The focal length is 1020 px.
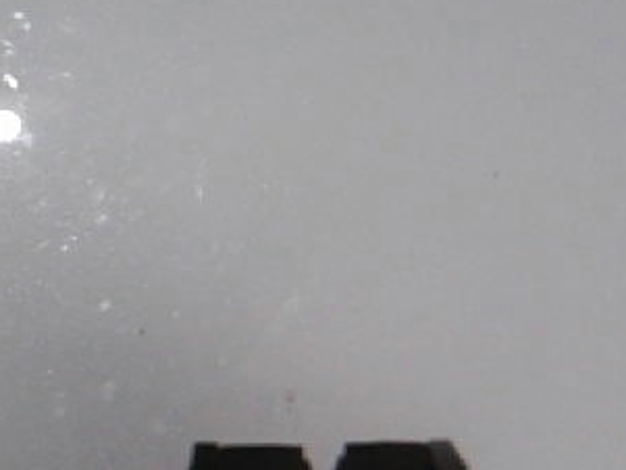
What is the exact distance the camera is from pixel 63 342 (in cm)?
31.5

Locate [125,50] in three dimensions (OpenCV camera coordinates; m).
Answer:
(-0.066, -0.065, 0.360)

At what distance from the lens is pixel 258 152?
1.136ft

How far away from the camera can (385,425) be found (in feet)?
1.02

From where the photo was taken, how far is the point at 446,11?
0.38 m

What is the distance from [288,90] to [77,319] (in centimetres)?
10.7

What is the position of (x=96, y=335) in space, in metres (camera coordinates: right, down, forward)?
(-0.067, 0.031, 0.316)

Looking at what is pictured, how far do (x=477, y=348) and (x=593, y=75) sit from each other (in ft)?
0.37

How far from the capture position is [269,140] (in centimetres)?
34.8

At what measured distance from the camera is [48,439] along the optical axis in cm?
30.2

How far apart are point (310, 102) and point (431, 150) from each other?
0.148 ft

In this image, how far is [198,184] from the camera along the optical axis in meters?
0.34

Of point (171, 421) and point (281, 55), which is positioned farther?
point (281, 55)

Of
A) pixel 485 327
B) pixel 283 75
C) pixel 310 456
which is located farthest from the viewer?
pixel 283 75

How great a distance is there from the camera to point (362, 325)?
322mm

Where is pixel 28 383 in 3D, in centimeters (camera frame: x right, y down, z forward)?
(-8.6, 4.5, 30.9)

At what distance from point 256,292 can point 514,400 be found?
0.285 feet

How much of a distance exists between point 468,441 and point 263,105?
0.437 ft

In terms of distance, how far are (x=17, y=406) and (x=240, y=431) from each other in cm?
6.7

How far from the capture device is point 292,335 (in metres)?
0.32

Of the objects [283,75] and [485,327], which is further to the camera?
[283,75]

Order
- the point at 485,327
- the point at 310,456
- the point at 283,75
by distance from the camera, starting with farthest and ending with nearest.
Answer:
1. the point at 283,75
2. the point at 485,327
3. the point at 310,456

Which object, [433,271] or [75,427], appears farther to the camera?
[433,271]
